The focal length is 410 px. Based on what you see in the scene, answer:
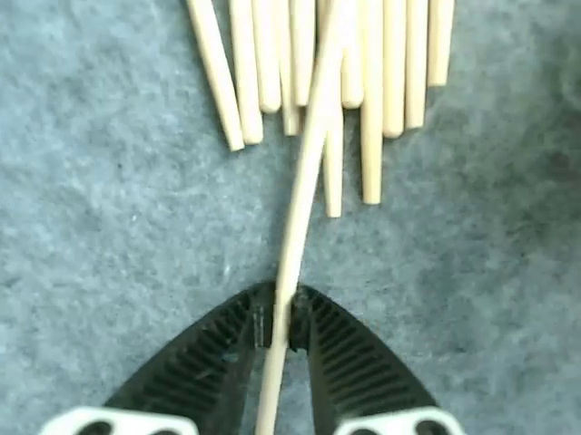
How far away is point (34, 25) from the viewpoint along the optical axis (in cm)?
10.2

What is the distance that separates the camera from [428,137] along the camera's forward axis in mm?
112

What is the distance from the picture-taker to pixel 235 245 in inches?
4.53

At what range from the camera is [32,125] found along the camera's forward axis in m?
0.107

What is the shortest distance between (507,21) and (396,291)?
7.8 centimetres

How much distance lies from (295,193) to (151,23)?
5.6 cm

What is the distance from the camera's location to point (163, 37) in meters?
0.105

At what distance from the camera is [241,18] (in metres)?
0.101

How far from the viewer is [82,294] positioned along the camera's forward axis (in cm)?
11.6

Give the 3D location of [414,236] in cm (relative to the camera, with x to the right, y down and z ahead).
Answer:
(3.2, 0.5, 11.6)

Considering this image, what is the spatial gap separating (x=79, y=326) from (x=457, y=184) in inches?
4.49

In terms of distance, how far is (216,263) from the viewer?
0.116m

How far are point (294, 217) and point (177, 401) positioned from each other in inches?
2.03

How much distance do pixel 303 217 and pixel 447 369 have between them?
0.214ft

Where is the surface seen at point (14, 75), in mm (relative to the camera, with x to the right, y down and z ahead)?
(-73, -37, 104)

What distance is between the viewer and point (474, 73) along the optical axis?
109 millimetres

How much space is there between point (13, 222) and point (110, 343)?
0.139 ft

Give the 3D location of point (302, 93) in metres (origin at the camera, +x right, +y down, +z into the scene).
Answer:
(0.000, -0.032, 0.105)
